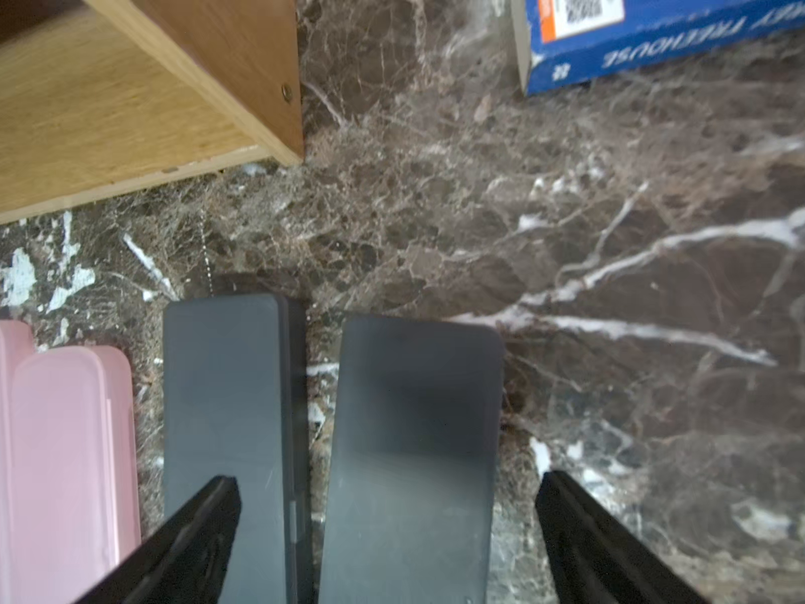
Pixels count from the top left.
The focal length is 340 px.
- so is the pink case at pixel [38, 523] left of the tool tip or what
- yes
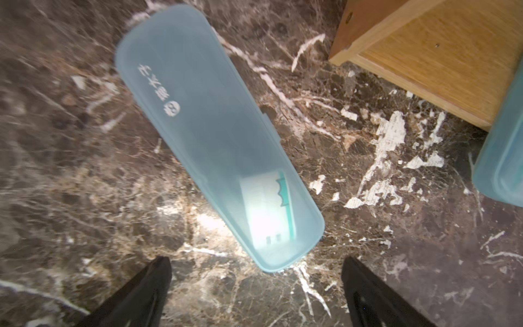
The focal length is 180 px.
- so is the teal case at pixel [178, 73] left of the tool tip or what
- yes
